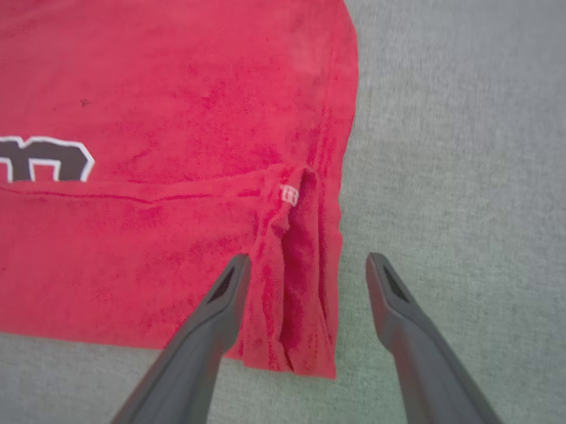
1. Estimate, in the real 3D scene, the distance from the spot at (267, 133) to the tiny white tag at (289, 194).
Best guess: 4.4 centimeters.
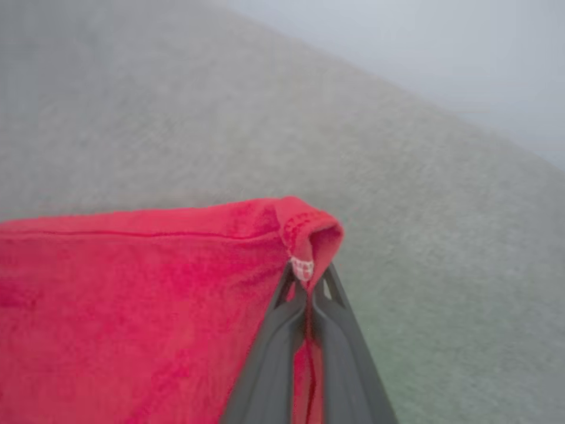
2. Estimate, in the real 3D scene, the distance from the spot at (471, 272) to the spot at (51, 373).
Best guess: 23.0 centimeters.
